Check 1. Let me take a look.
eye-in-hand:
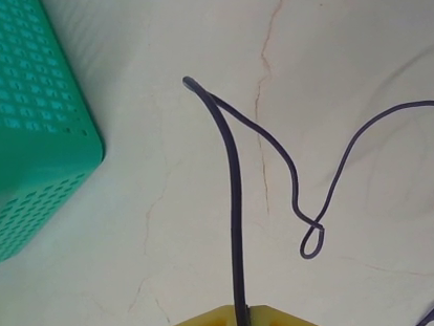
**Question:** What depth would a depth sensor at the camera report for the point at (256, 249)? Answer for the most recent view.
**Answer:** 9 inches

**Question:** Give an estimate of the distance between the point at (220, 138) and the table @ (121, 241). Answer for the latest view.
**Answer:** 5 inches

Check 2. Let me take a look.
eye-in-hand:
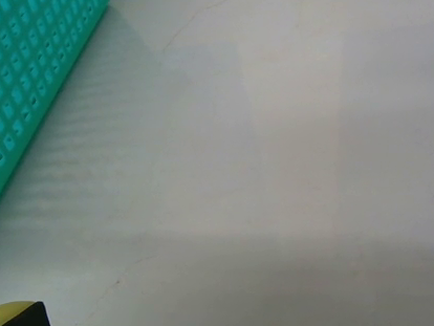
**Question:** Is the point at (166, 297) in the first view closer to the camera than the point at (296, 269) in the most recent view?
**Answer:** no

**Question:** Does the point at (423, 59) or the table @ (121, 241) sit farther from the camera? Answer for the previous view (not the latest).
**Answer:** the table @ (121, 241)

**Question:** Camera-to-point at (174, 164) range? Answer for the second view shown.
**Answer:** 8 inches

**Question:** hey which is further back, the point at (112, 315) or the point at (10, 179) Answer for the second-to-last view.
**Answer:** the point at (112, 315)

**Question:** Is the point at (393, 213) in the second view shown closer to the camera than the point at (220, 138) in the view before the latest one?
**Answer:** yes

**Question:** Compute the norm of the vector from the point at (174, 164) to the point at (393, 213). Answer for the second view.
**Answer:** 4 inches

